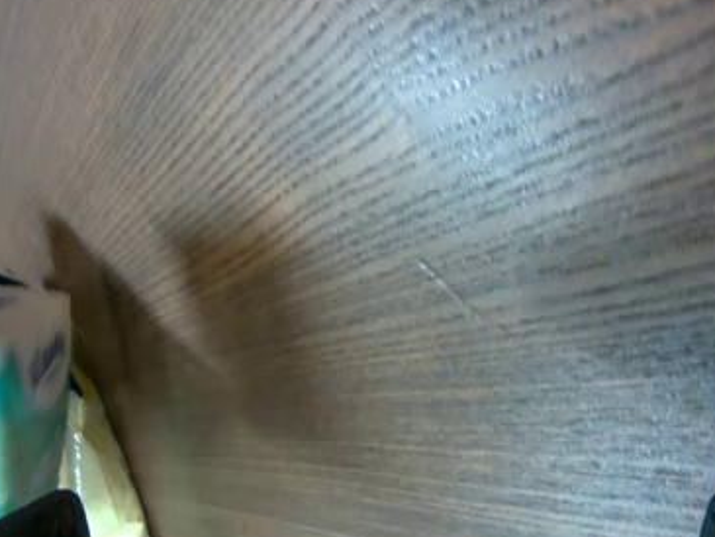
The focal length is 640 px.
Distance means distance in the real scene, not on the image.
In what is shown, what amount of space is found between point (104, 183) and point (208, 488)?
0.430ft

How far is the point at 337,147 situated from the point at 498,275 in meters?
0.040

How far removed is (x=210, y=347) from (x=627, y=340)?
0.143 m

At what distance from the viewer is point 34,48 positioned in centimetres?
21.3

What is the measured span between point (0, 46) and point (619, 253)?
0.770 feet

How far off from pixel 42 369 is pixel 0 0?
12.5 centimetres

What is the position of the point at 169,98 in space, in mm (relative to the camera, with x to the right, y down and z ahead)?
(-46, -42, 160)

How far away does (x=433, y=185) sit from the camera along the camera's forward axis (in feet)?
0.349

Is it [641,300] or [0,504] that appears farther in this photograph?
[0,504]

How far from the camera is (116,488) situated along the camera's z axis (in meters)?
0.334

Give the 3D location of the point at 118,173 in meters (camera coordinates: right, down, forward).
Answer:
(-0.074, -0.029, 0.202)

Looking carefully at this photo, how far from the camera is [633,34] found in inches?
2.90

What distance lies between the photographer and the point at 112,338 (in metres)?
0.275

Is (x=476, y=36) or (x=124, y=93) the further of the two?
(x=124, y=93)

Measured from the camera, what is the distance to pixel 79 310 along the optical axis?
29.6 cm

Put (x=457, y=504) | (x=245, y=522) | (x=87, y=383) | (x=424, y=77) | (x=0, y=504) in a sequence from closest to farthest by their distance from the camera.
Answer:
1. (x=424, y=77)
2. (x=457, y=504)
3. (x=0, y=504)
4. (x=245, y=522)
5. (x=87, y=383)

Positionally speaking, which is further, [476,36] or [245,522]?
[245,522]

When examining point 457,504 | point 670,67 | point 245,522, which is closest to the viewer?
point 670,67

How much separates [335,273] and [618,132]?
71 mm

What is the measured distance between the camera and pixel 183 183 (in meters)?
0.172

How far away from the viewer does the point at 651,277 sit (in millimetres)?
84

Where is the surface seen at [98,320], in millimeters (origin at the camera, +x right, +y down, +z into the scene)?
(-112, 23, 282)

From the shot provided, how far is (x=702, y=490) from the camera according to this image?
3.55 inches
